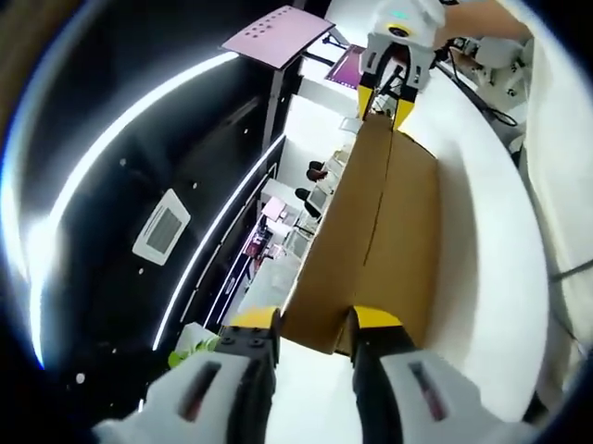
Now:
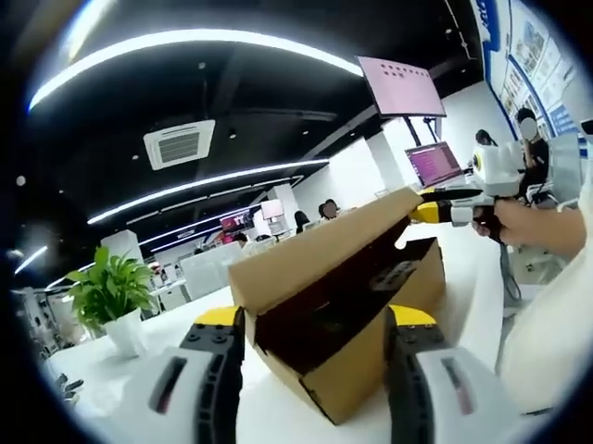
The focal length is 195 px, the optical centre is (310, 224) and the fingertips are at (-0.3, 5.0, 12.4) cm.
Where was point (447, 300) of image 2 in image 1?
[445, 175]
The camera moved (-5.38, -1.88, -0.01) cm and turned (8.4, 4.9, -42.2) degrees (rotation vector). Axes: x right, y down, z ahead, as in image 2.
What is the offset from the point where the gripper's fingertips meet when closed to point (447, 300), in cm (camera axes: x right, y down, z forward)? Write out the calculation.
Match in image 1: (445, 175)
Lens distortion: too large to triangulate
Estimated depth ≈ 23.5 cm
Right of the camera ≈ 21.7 cm
Down from the camera ≈ 12.0 cm
From the fingertips = (right, down, depth) - fingertips = (21.7, 12.0, 23.5) - (-0.3, 5.0, 12.4) = (22.0, 7.0, 11.1) cm
If I closed now, would that point be between the fingertips? no
